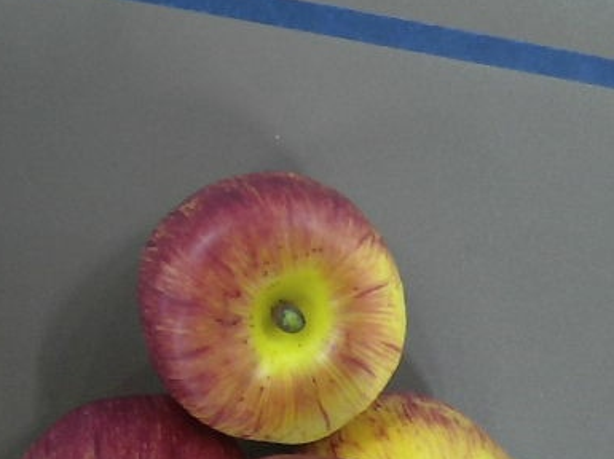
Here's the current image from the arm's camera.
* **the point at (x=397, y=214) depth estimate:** 9.6 inches
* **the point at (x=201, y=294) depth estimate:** 6.9 inches
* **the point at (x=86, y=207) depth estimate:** 8.9 inches
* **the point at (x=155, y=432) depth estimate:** 7.4 inches
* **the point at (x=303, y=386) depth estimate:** 7.1 inches
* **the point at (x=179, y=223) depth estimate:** 7.2 inches
